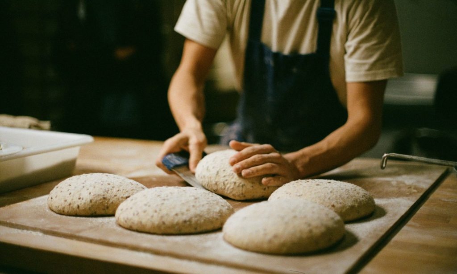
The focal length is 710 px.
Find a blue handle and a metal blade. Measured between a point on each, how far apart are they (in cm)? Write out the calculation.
Blue handle: pixel (177, 159), depth ≈ 155.4 cm
Metal blade: pixel (187, 176), depth ≈ 151.8 cm
Difference across the image ≈ 4.2 cm
Depth difference = 155.4 - 151.8 = 3.6 cm
Total distance = √(difference across the image² + depth difference²) = √(4.2² + 3.6²) = 5.5 cm
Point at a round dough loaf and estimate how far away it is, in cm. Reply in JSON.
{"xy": [173, 211], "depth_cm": 122.4}
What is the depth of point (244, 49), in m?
1.86
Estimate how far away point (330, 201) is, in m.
1.29
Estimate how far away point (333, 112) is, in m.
1.85
